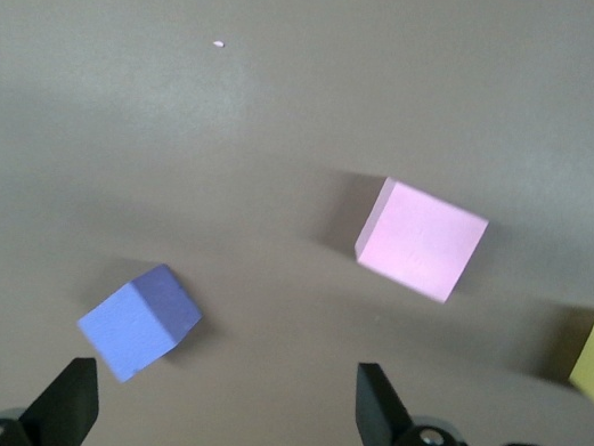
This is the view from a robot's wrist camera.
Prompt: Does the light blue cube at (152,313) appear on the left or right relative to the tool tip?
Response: left

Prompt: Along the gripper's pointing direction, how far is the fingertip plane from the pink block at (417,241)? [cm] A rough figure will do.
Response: 13

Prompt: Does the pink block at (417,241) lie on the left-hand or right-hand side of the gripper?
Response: right

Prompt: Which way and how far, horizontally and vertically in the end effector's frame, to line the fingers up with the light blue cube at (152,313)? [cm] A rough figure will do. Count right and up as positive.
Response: -7, -2

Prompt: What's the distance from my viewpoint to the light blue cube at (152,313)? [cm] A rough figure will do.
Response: 33

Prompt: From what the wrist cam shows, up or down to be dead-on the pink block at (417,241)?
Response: up

